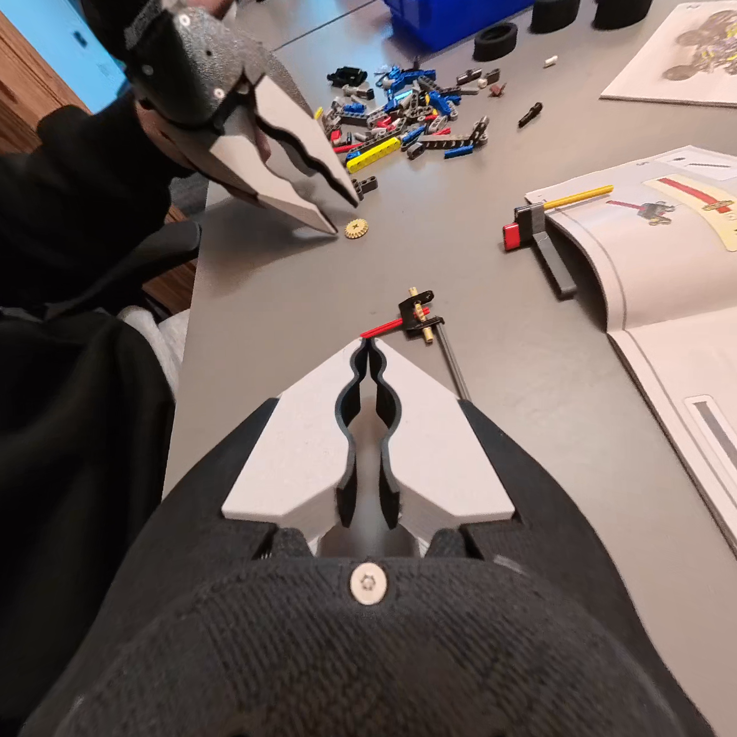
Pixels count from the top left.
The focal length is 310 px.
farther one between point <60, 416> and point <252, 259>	Point <252, 259>.
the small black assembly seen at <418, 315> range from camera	8 inches.
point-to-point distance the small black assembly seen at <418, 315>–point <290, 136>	7 inches.
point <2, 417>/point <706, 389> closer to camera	Point <706, 389>.
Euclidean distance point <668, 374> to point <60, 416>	14 inches.
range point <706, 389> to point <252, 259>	12 inches.
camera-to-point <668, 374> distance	6 inches.
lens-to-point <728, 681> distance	4 inches.
